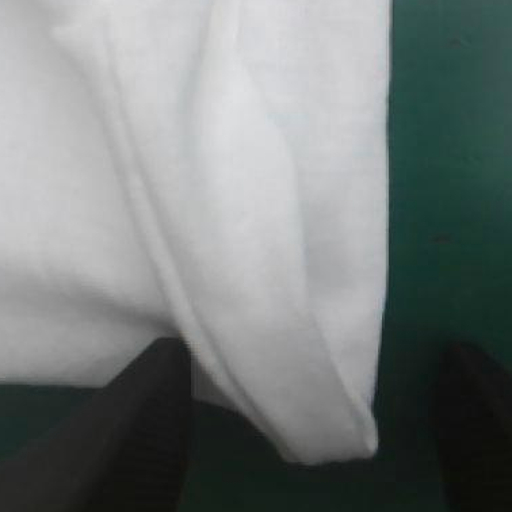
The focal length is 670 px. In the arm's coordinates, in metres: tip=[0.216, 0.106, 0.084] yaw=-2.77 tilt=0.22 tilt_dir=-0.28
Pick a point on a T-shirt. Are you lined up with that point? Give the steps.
T-shirt: at (323, 420)
Where the gripper would land: (314, 388)
Gap right in the picture ≈ 0.002 m
Gap up in the picture ≈ -0.003 m
Picture right, in the arm's axes = (cos(yaw), sin(yaw)) = (cos(-2.77), sin(-2.77)) = (-0.932, -0.363)
Picture up, in the arm's axes = (-sin(yaw), cos(yaw)) = (0.363, -0.932)
Move = gap right · picture right + gap up · picture up = 0.002 · (-0.932, -0.363) + (-0.003) · (0.363, -0.932) = (-0.003, 0.002) m
Target = tip + move = (0.216, 0.106) + (-0.003, 0.002) = (0.213, 0.108) m
Length of the move = √((-0.003)² + 0.002²) = 0.004 m
Lined up (within 0.02 m)? 0.004 < 0.02, so yes
